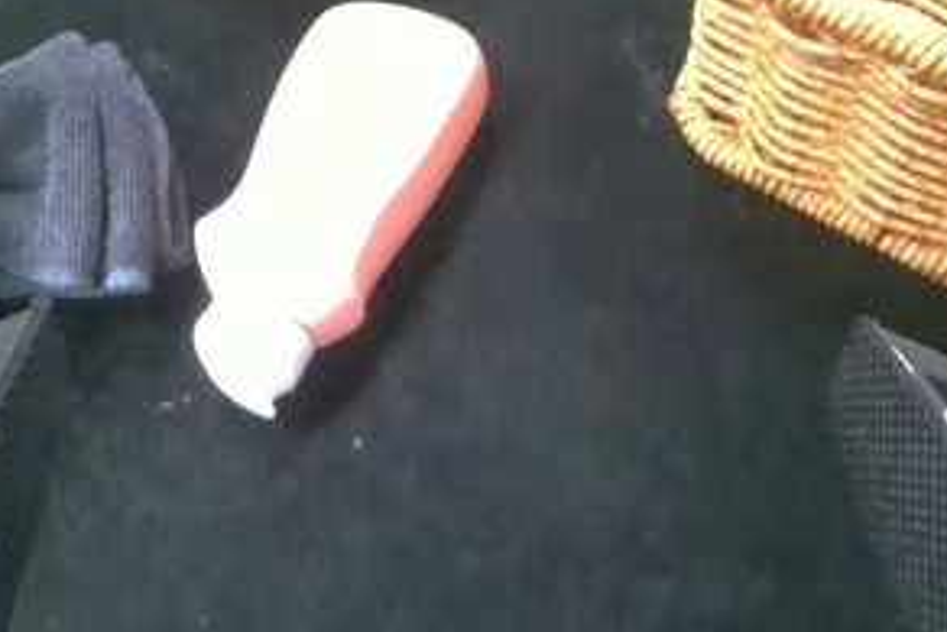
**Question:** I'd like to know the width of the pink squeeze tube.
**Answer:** 4.8 centimetres

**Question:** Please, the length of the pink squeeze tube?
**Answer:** 11.4 centimetres

